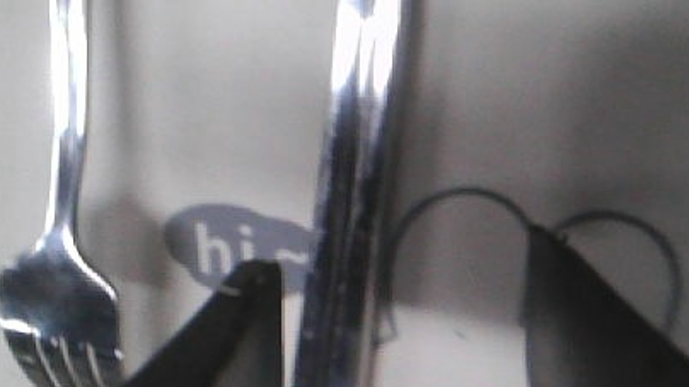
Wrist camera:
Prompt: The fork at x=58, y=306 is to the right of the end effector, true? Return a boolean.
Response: false

